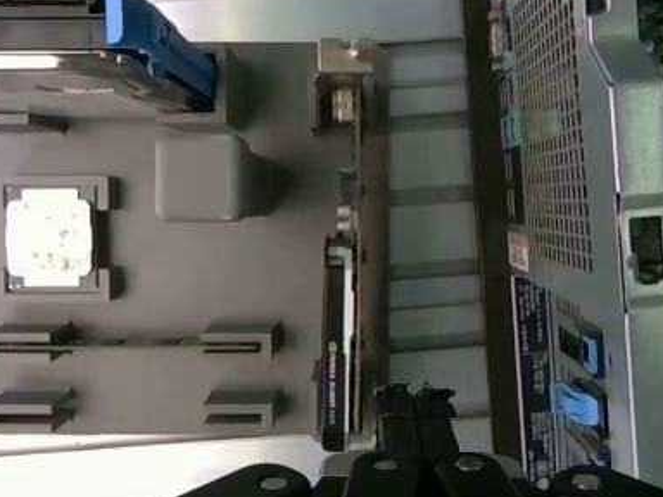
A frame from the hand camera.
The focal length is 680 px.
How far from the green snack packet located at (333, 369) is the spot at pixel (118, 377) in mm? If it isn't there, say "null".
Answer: null
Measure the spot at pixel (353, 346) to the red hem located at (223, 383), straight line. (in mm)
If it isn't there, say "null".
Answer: null
What's the depth to the holder tray located at (152, 290) in mm? If it isn't there, say "null".
Answer: That's 368 millimeters.
